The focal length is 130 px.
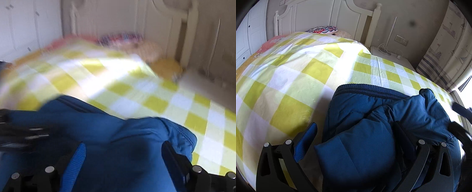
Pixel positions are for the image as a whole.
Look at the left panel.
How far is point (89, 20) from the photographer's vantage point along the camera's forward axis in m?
1.367

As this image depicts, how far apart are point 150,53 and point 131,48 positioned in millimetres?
143

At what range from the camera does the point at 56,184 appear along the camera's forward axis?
59 millimetres

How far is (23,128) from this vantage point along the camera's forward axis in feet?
0.403

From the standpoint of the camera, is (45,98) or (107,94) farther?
(107,94)

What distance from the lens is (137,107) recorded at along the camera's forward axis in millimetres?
302

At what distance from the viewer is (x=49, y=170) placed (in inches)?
2.52

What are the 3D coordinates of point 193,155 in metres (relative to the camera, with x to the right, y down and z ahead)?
(0.142, 0.109, 0.197)

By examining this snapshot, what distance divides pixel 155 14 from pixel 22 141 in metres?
1.160

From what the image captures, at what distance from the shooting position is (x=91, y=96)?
319mm

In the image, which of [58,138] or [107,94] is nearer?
[58,138]

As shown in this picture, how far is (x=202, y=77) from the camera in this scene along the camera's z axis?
797mm

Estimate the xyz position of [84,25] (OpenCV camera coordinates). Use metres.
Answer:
(-0.433, -0.907, 1.446)

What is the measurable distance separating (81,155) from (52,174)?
0.039 m

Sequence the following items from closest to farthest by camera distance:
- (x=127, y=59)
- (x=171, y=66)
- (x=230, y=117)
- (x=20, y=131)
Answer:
(x=20, y=131) < (x=230, y=117) < (x=127, y=59) < (x=171, y=66)

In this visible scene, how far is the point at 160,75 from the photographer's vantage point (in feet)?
2.618

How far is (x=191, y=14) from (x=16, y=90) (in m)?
1.093
